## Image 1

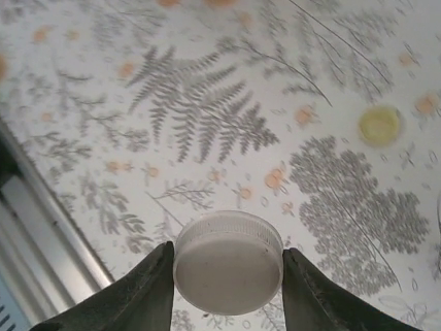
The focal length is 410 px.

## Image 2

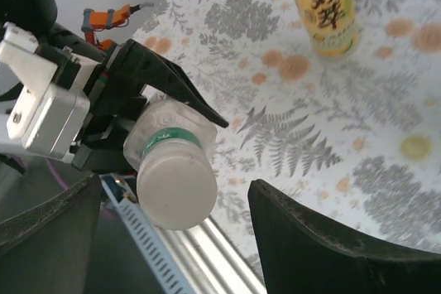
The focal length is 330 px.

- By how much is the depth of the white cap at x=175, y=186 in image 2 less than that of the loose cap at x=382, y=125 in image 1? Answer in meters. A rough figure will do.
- 0.17 m
